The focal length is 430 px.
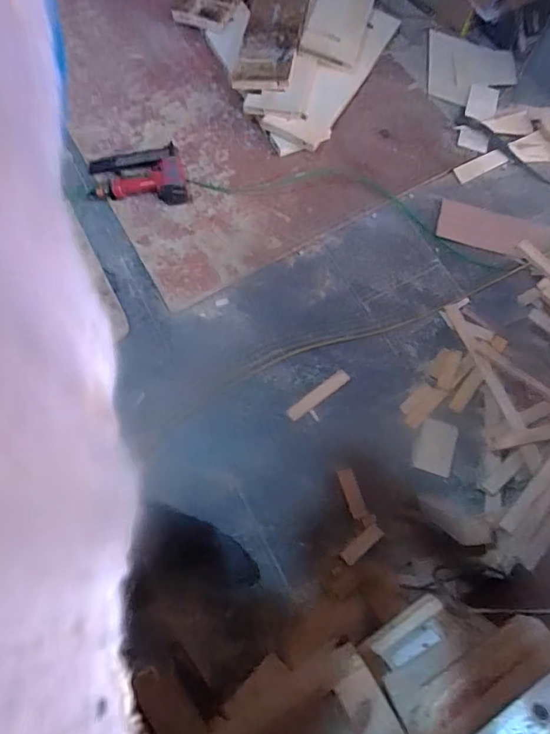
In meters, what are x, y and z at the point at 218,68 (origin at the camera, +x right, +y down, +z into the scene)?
(-0.209, -1.112, 1.602)

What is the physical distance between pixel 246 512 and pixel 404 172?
1.224 metres

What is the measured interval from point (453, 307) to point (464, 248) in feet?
0.708

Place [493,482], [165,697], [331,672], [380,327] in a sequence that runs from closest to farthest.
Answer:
1. [331,672]
2. [165,697]
3. [493,482]
4. [380,327]

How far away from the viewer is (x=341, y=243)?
55.05 inches

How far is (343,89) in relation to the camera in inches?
58.06

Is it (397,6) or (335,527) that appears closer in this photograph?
(335,527)

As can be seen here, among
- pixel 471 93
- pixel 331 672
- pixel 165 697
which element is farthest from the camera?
pixel 471 93

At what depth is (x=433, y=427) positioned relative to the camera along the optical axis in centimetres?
123.1

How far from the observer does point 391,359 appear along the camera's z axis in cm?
129.5

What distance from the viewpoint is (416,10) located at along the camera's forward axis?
1.669 metres

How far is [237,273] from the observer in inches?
54.25

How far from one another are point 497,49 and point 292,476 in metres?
1.671

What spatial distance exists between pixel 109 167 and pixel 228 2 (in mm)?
816

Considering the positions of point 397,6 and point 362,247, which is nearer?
point 362,247

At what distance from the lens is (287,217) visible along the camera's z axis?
1421mm

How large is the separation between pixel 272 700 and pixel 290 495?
2.311ft

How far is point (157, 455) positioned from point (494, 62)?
5.900ft

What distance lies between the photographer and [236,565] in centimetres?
114.6

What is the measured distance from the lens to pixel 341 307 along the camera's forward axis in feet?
4.370

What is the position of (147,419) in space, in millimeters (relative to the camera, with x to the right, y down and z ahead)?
(-369, 151, 1246)

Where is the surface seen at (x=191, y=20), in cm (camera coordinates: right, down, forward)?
(-31.6, -131.4, 163.2)

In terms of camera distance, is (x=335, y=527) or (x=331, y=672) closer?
(x=331, y=672)
